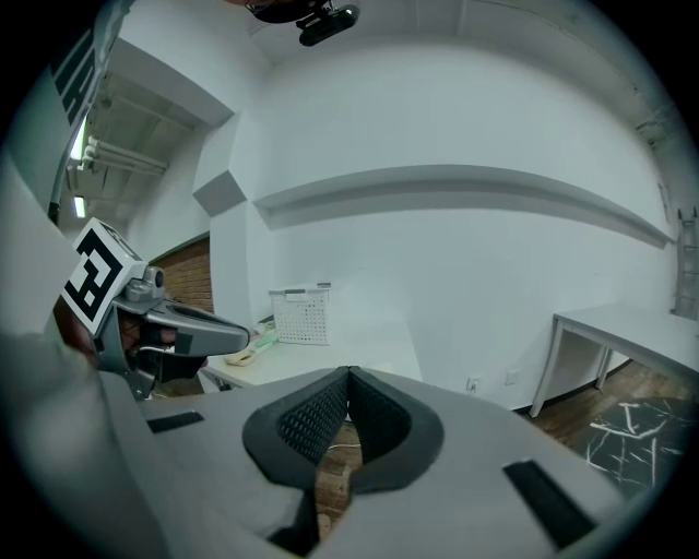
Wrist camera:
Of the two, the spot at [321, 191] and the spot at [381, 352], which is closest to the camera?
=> The spot at [381, 352].
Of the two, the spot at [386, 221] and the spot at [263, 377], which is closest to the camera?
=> The spot at [263, 377].
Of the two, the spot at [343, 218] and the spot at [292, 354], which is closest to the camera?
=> The spot at [292, 354].
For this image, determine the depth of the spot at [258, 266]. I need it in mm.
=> Approximately 891 mm.
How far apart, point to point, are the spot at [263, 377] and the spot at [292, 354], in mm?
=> Approximately 140 mm.
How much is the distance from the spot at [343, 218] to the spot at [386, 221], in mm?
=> Approximately 227 mm.
